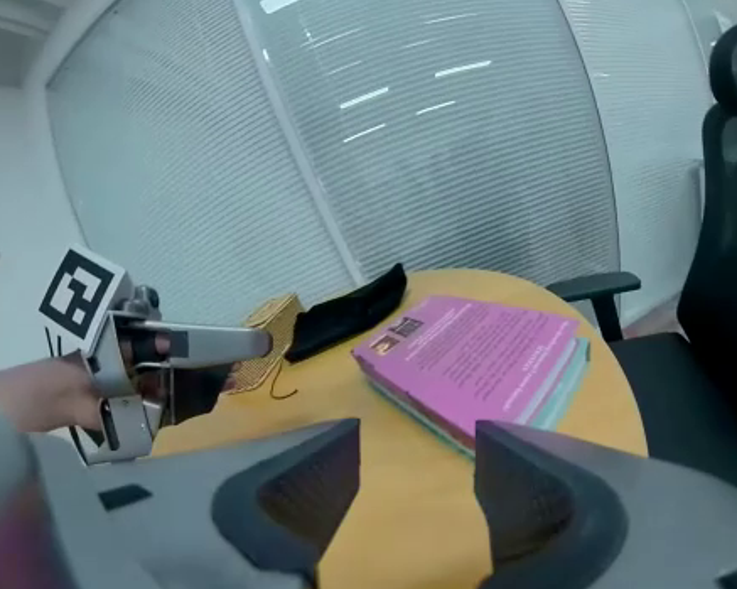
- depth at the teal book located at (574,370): 0.195 m
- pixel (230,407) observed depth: 0.500 m
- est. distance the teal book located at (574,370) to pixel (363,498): 0.247 m
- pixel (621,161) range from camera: 0.633 m
